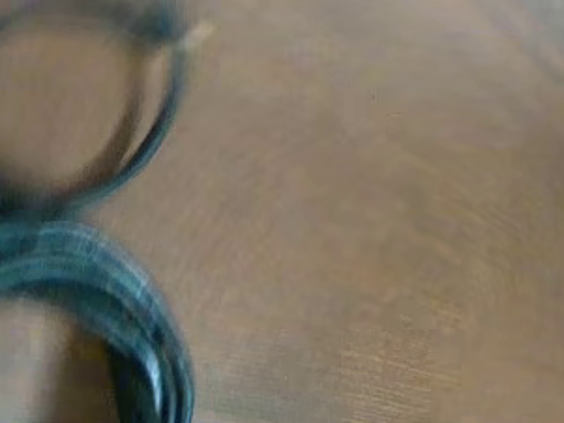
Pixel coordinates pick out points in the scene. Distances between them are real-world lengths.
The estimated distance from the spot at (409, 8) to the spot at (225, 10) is 0.136 m.
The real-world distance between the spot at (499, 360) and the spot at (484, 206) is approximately 0.099 m.
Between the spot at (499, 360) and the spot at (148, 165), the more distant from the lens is the spot at (499, 360).
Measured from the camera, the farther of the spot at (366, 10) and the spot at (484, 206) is the spot at (484, 206).
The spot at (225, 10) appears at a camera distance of 0.252 m.
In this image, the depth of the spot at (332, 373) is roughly 0.278 m.
